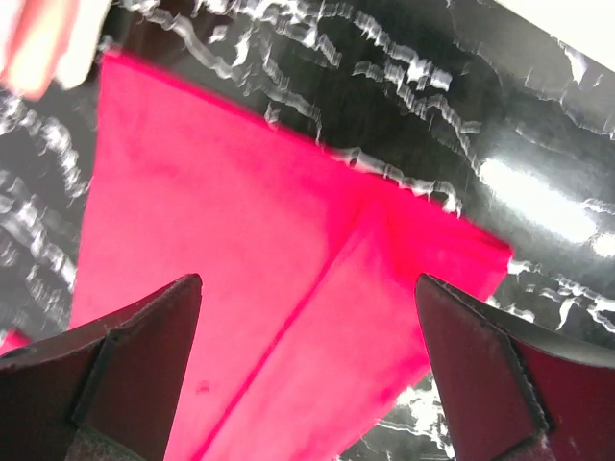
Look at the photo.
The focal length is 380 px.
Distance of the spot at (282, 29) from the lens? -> 9.5 in or so.
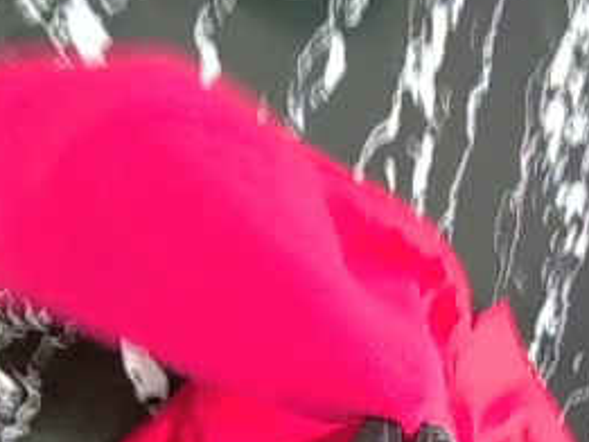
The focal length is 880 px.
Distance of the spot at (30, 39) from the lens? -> 15.4 in or so.
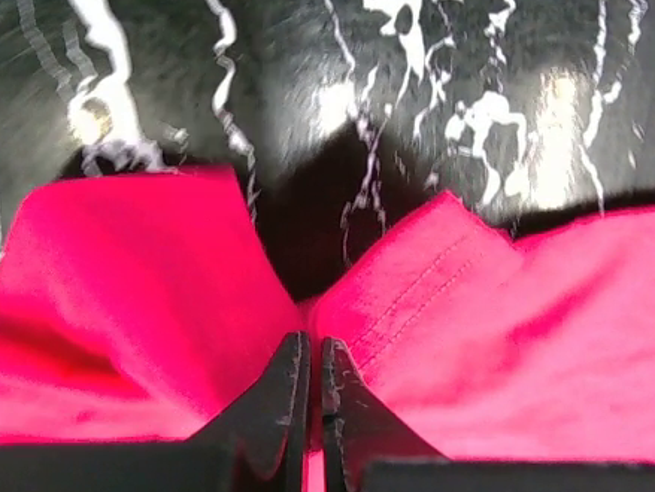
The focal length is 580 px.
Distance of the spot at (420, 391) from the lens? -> 9.6 in or so.
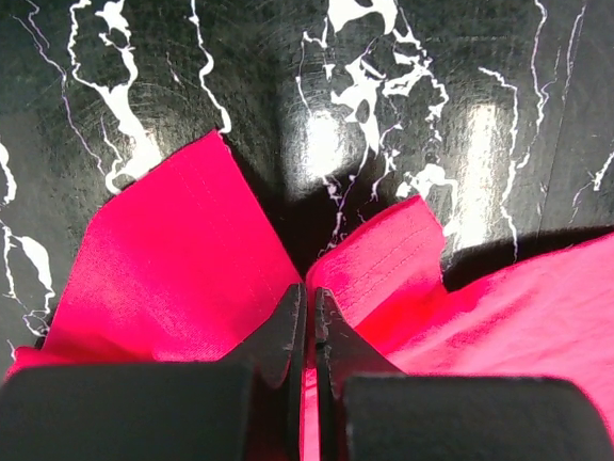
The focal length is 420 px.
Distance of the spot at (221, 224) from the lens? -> 7.0 in or so.
